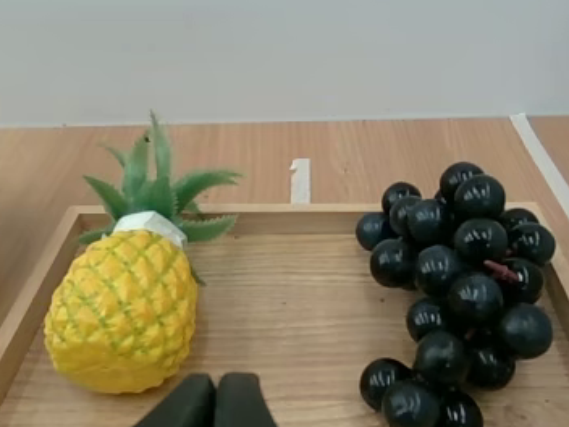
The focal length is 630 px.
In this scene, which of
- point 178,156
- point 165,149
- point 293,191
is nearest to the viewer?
point 165,149

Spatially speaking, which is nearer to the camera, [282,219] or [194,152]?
[282,219]

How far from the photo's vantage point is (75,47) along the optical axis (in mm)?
459

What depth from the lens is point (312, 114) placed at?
19.06 inches

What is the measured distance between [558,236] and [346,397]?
17.2 centimetres

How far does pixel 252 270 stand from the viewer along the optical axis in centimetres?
32.6

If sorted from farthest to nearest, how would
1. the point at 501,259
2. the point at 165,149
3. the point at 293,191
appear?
1. the point at 293,191
2. the point at 165,149
3. the point at 501,259

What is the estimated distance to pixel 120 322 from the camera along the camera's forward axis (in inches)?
8.97

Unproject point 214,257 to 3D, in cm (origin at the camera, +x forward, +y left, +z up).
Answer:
(33.6, 3.8, -2.4)

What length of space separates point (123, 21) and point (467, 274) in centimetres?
31.8

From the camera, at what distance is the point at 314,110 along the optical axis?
48.3 centimetres

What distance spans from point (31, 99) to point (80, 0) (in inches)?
3.61

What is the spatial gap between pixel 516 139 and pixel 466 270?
0.23 metres

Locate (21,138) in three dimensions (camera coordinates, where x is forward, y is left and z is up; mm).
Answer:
(481, 201, 57)

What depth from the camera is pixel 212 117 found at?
48.8 centimetres

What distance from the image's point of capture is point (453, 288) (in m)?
0.24

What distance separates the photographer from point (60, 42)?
458 millimetres

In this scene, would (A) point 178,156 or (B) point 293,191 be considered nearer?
(B) point 293,191

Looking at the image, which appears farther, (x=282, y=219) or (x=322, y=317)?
(x=282, y=219)

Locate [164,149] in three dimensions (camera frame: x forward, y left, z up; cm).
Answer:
(31.4, 6.0, 3.2)

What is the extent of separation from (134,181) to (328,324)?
0.11 meters

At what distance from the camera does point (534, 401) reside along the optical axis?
0.25 metres

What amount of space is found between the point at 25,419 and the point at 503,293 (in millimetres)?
198
